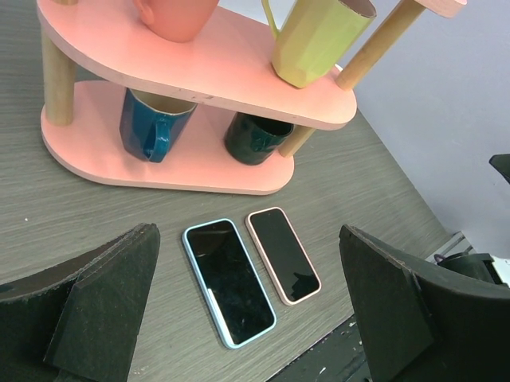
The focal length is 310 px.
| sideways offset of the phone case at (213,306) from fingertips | left: 4.9 centimeters |
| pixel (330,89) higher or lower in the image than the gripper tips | higher |
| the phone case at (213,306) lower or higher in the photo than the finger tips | lower |
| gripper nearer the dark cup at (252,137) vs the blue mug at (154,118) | the blue mug |
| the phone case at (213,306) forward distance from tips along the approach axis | 5.8 centimeters |
